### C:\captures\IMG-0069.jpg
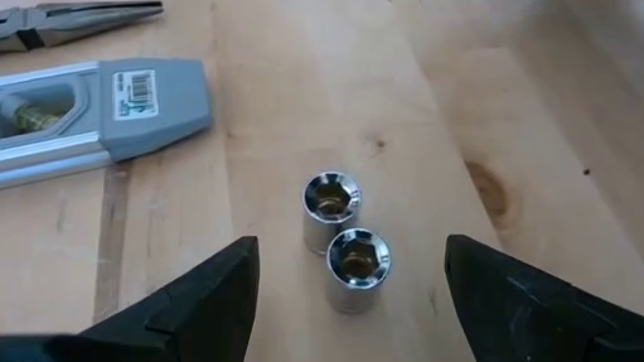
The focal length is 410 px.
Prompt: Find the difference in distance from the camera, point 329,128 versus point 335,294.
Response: About 46 millimetres.

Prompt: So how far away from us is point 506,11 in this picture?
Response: Close to 201 millimetres.

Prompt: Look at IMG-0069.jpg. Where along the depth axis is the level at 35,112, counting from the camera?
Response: It's 146 millimetres away.

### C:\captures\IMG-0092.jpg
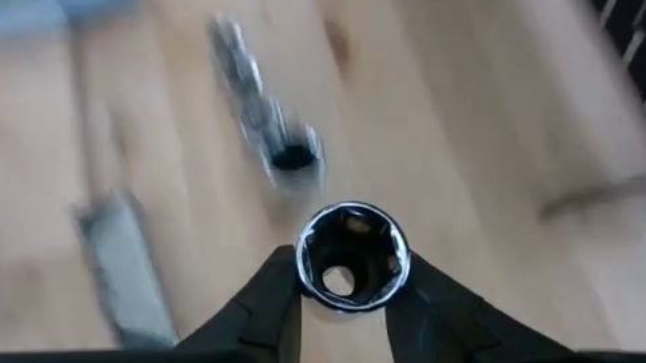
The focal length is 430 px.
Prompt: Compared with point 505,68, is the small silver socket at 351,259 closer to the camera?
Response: Yes.

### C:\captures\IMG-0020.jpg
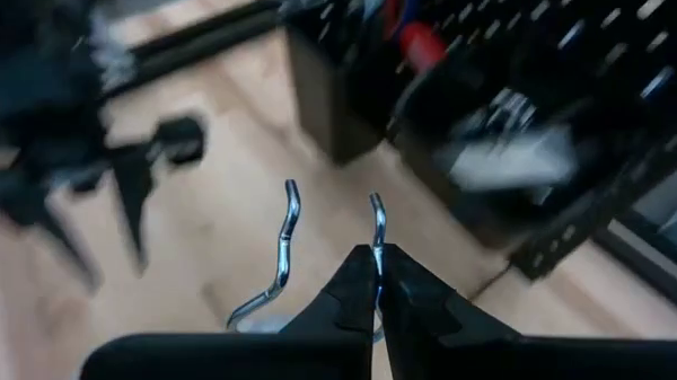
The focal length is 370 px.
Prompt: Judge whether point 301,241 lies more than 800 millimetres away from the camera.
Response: No.

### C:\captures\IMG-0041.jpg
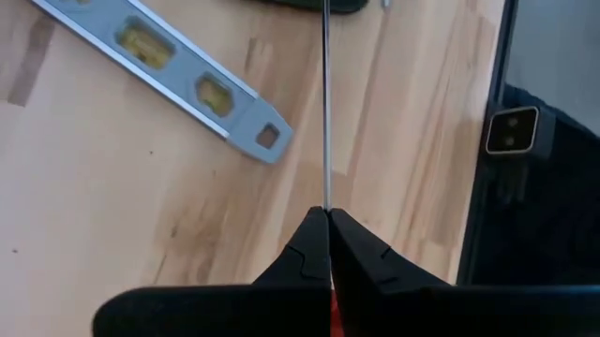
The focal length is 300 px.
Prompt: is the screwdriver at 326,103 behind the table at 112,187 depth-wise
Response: Yes.

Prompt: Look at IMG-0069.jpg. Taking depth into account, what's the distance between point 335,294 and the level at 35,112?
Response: roughly 126 millimetres

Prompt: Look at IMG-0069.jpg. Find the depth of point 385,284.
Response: Around 129 millimetres.

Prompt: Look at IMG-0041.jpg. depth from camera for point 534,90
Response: The camera is 339 millimetres from point 534,90.

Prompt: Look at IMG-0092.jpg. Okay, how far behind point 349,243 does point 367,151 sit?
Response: It's 119 millimetres farther away.

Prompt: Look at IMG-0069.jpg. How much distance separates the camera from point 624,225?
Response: 142 millimetres.

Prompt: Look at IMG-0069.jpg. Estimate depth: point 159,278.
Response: I'd say 127 millimetres.

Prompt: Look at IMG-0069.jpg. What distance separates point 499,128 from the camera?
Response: The camera is 163 millimetres from point 499,128.

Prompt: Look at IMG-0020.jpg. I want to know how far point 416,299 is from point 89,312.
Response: That's roughly 392 millimetres.

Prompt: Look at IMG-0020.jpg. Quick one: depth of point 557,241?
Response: 290 millimetres or so.

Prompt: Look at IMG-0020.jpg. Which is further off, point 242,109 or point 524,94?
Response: Point 242,109 is the farther one.

